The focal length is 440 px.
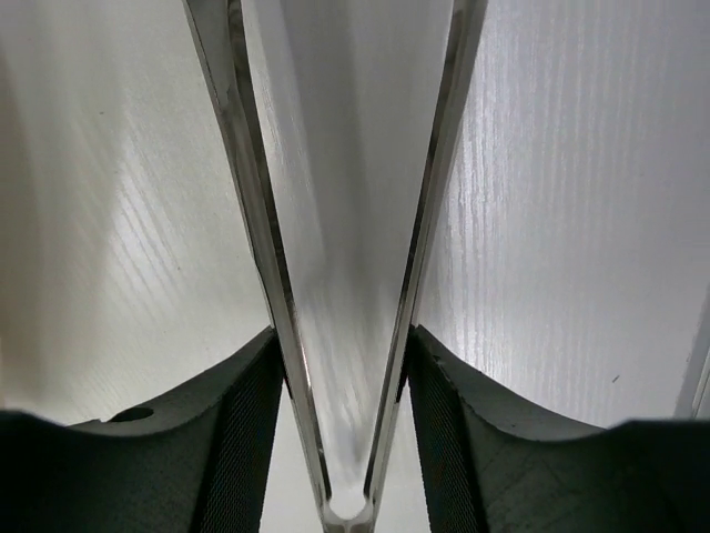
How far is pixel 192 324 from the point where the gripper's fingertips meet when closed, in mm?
55

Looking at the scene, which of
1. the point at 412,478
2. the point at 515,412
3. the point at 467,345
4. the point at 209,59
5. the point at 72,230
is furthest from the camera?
the point at 412,478

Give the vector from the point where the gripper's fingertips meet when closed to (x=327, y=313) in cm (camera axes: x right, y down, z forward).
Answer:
(-0.6, -0.5, 0.1)

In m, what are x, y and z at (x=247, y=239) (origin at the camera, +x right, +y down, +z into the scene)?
(-0.033, -0.010, 0.136)

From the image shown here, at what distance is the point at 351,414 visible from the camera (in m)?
0.179

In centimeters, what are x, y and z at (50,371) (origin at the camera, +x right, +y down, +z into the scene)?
(-12.1, 4.0, 17.1)

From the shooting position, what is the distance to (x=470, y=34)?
103 mm

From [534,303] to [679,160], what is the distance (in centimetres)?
5.7

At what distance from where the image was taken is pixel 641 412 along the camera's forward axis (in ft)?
0.567

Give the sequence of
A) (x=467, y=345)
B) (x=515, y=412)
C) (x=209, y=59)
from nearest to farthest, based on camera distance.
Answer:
1. (x=515, y=412)
2. (x=209, y=59)
3. (x=467, y=345)

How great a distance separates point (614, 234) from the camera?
13.1 cm

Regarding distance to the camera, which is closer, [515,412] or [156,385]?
[515,412]

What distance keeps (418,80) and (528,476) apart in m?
0.093

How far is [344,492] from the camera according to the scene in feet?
0.691

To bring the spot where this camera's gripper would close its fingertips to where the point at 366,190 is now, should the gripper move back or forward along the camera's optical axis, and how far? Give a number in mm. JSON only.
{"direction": "back", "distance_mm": 24}

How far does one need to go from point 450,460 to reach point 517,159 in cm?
8.0

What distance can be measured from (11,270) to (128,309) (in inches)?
1.54

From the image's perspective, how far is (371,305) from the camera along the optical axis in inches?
5.82

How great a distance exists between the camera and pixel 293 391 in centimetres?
16.8

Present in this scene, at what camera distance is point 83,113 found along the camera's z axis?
0.116m

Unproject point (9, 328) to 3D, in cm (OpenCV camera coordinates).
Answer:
(-12.8, 2.1, 15.9)

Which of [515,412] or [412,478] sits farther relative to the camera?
[412,478]

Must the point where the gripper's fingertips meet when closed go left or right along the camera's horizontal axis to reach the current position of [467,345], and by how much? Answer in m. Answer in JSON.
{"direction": "right", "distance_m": 0.044}

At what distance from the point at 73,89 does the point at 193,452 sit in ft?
0.338

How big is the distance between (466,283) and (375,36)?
78 millimetres

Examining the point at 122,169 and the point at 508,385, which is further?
the point at 508,385

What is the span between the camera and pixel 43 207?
0.433ft
